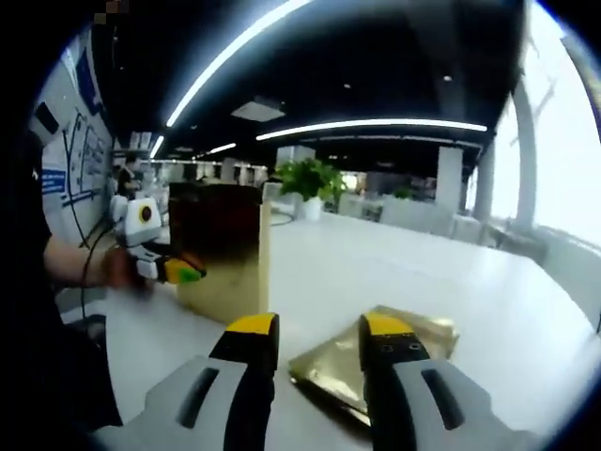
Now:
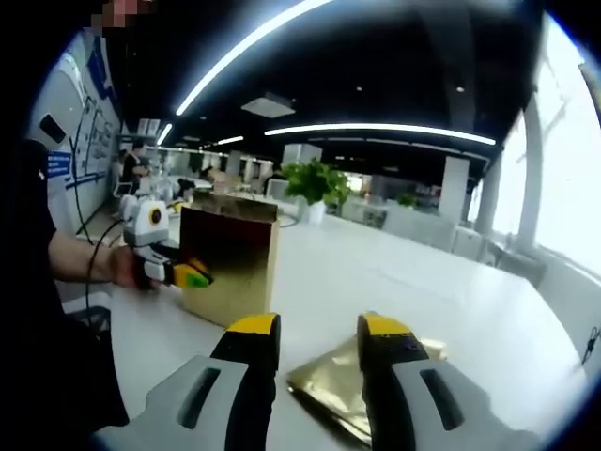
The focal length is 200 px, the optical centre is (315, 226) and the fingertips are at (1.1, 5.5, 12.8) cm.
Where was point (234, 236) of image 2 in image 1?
[224, 222]
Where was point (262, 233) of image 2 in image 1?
[251, 217]
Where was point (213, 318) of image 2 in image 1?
[209, 313]
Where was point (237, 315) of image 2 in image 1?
[233, 309]
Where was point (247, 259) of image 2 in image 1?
[239, 248]
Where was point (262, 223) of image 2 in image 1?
[249, 205]
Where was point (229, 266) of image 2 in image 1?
[222, 257]
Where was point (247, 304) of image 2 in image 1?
[242, 295]
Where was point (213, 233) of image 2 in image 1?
[202, 224]
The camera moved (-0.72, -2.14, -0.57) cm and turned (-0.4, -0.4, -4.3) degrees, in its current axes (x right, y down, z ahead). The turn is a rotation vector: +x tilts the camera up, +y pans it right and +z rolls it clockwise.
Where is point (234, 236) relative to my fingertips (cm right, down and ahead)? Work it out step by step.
Match in image 1: (224, 222)
Lens distortion: small
With the camera's turn undone = (224, 222) rotated by (0.4, 0.4, 4.3) degrees = (226, 214)
Shift in y = 214 − 236 = -22 px
Pixels from centre = 214 − 226 = -12 px
Depth = (focal length × move down − pixels from centre × move ahead) / shift = (200 × (-2.14) − (-12) × (-0.57)) / (-22) = (-428 − 6.84) / (-22) = -434.84 / (-22) = 19.8 cm
Right of the camera ≈ -8.6 cm
Down from the camera ≈ 1.1 cm
From the fingertips = (right, down, depth) − fingertips = (-8.6, 1.1, 19.8) − (1.1, 5.5, 12.8) = (-9.7, -4.4, 7.0) cm
Between the fingers? no
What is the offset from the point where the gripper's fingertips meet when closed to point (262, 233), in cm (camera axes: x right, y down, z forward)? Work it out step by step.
Match in image 1: (251, 217)
Lens distortion: small
With the camera's turn undone = (251, 217) rotated by (0.4, 0.4, 4.3) degrees = (253, 211)
Shift in y = 211 − 233 = -22 px
Pixels from centre = 211 − 226 = -15 px
Depth = (focal length × move down − pixels from centre × move ahead) / shift = (200 × (-2.14) − (-15) × (-0.57)) / (-22) = (-428 − 8.55) / (-22) = -436.55 / (-22) = 19.8 cm
Right of the camera ≈ -5.4 cm
Down from the camera ≈ 0.8 cm
From the fingertips = (right, down, depth) − fingertips = (-5.4, 0.8, 19.8) − (1.1, 5.5, 12.8) = (-6.5, -4.7, 7.0) cm
Between the fingers? no
